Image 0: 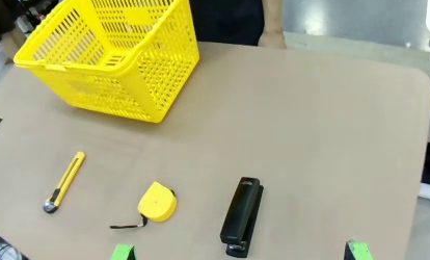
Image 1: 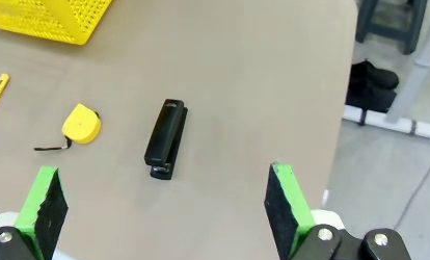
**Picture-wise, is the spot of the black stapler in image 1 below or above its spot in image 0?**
above

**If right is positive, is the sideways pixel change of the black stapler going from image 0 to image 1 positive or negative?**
negative

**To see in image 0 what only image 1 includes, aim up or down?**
down

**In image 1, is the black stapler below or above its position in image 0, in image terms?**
above

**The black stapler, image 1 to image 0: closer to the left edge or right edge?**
right edge

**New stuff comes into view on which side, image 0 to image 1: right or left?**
right

